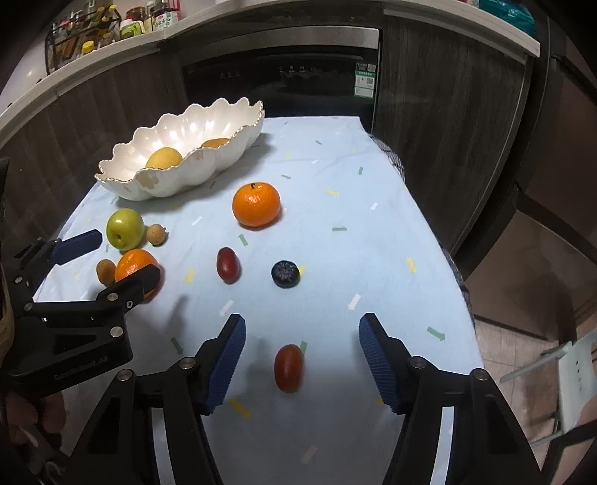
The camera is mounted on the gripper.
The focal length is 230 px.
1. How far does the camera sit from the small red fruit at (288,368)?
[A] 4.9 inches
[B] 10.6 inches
[A]
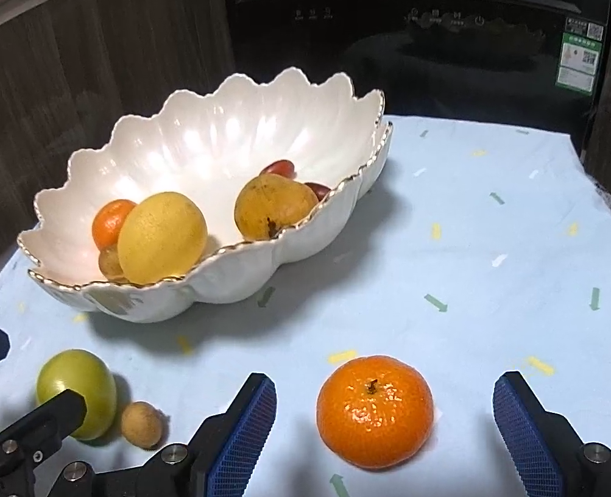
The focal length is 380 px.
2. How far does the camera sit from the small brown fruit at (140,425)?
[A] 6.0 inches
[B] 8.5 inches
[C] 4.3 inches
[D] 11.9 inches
[A]
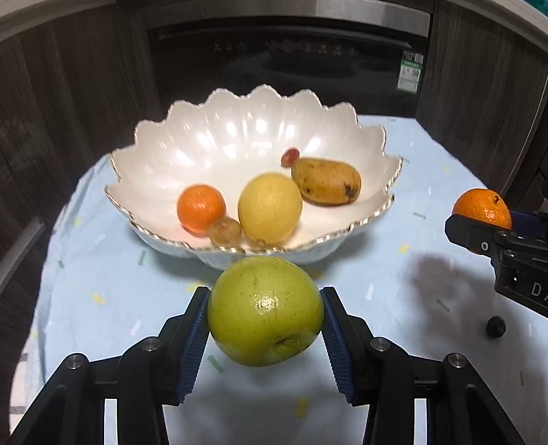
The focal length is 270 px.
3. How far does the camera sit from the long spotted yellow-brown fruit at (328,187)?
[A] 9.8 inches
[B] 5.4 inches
[A]
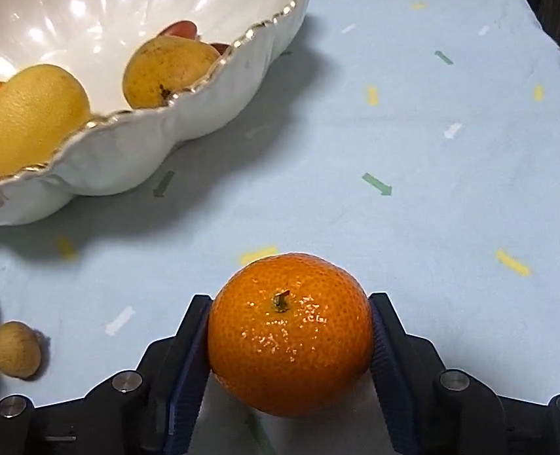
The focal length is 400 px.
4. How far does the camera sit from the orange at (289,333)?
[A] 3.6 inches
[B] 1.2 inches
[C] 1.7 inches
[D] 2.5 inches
[A]
